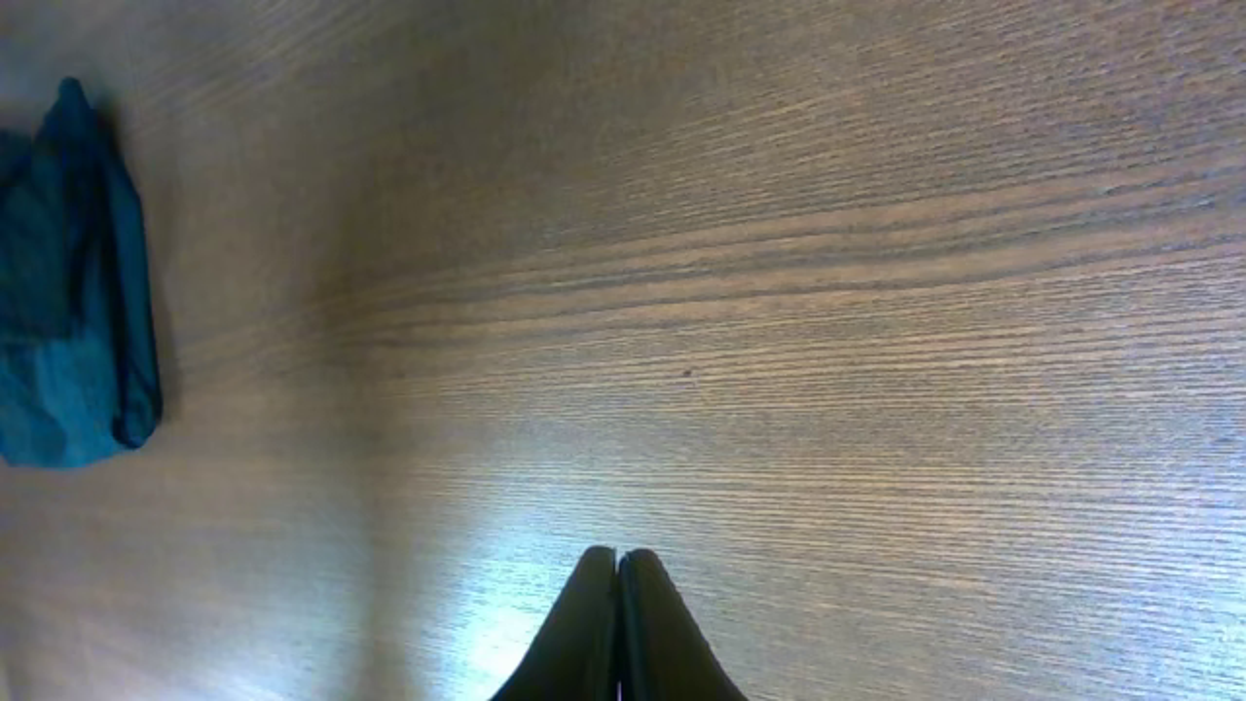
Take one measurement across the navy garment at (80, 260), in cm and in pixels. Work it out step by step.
Real size: about 28.4 cm
Edge pixels: (80, 86), (80, 464)
Size in pixels = 464 - 86 = 378 px
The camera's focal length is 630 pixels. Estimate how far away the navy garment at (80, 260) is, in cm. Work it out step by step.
Distance = focal length * real size / size in pixels = 630 * 28.4 / 378 = 47.3 cm
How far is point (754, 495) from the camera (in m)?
0.250
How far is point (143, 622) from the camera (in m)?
0.541
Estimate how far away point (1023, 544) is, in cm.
20.5
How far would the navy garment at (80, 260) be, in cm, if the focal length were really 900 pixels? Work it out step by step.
Distance = focal length * real size / size in pixels = 900 * 28.4 / 378 = 67.6 cm
